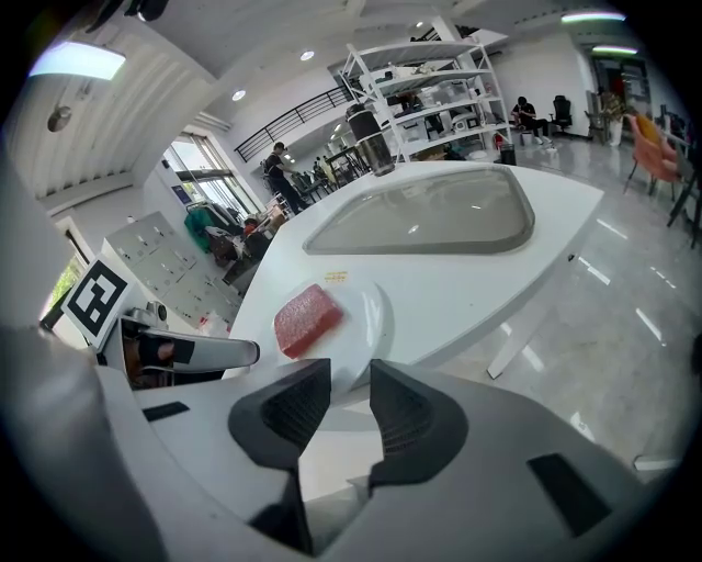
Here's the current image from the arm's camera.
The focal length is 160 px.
Input: How far do you reckon the point at [421, 318] is from the point at [368, 137]? (in mm)
Output: 575 mm
Input: Can you tell if the point at [272, 298] is more than 600 mm away from the camera?
Output: no
Input: How much greater is the camera distance to the point at [216, 242] than to the point at [505, 278]? (in mm)
Output: 2276 mm
Input: Report the depth value at the point at [368, 137]. (in mm)
Output: 433 mm
Input: Depth estimate for the point at [421, 318], please. (in mm)
Output: 117 mm
Input: which one closer to camera, the point at [348, 279] or the point at [276, 245]?
Output: the point at [348, 279]
Input: Please give distance of the point at [216, 242] from the point at [505, 278]. (in mm)
Output: 3386 mm
